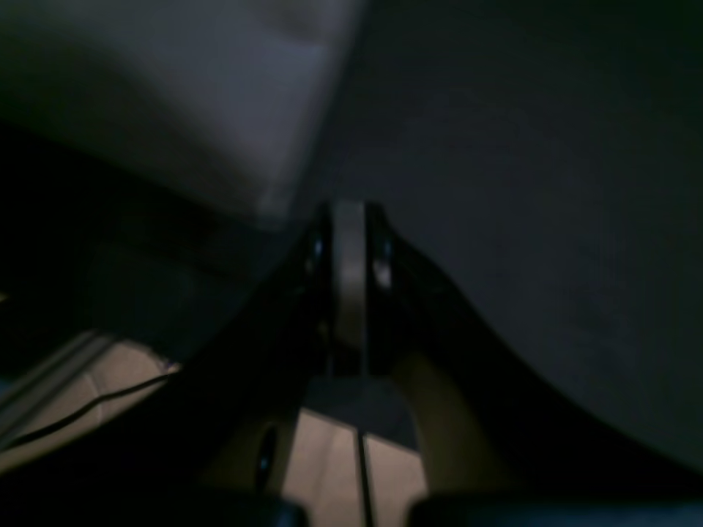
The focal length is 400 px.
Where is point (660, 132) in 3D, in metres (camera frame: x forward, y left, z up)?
(0.177, -0.138, 0.059)

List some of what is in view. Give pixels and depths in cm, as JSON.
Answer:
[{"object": "T-shirt", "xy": [179, 86], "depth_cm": 15.9}]

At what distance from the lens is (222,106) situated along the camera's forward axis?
16.2cm

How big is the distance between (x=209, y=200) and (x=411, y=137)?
9.0cm

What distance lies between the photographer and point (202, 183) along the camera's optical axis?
0.558 ft

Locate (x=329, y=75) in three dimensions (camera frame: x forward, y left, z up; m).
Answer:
(0.162, 0.009, 0.076)

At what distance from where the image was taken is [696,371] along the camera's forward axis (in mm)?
212

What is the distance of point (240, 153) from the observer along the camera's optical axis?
0.168 meters

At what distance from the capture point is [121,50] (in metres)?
0.154

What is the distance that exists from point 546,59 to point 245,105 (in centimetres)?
12.6

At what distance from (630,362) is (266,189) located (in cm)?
20.4

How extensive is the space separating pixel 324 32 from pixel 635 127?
0.463ft

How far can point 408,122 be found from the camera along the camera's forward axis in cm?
16.9

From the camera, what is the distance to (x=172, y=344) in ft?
0.619

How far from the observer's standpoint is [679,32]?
6.54 inches
